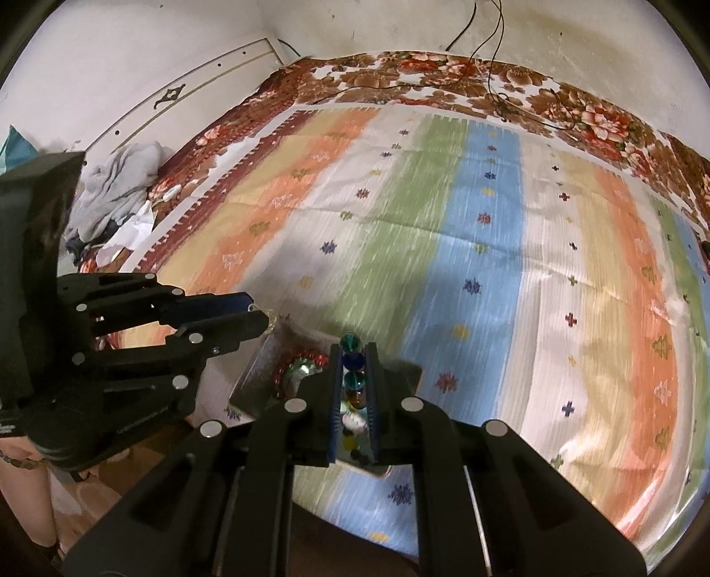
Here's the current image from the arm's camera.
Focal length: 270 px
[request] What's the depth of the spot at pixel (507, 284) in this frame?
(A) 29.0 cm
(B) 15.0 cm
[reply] A
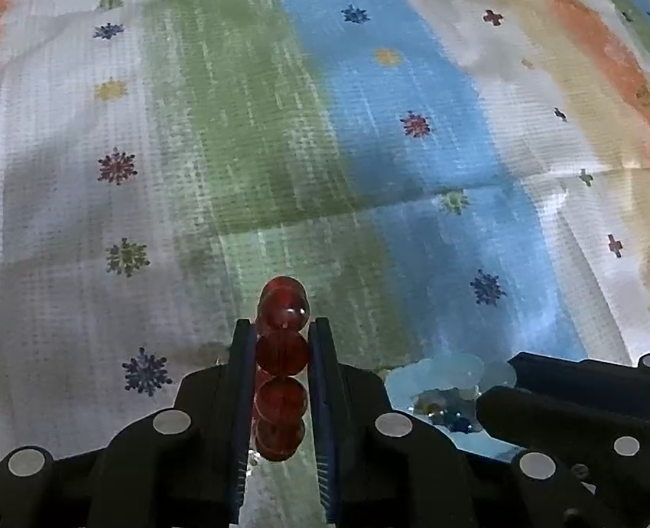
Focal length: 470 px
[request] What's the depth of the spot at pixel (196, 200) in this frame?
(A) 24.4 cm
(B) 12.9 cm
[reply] A
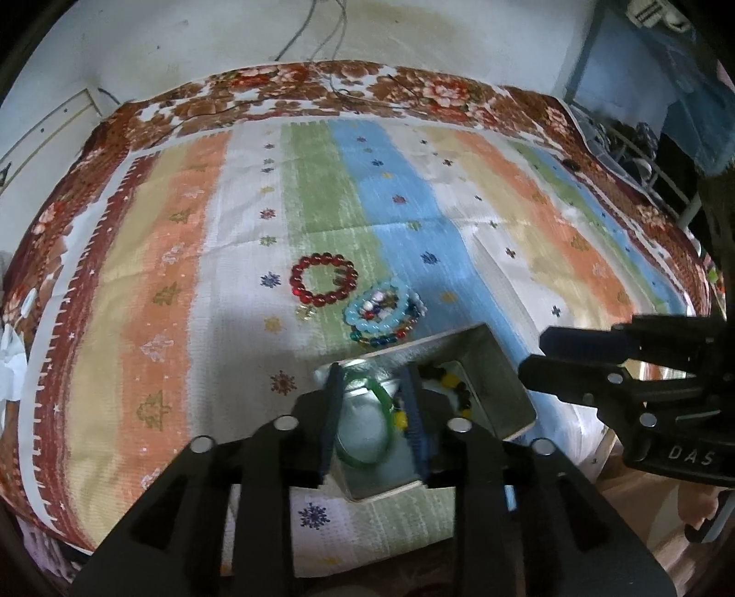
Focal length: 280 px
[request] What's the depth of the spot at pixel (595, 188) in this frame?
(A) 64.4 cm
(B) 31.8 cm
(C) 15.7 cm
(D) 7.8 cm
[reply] A
